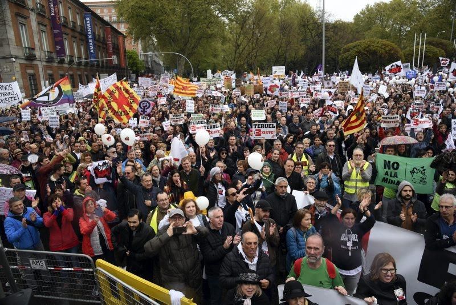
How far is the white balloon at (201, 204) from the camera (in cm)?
503.9
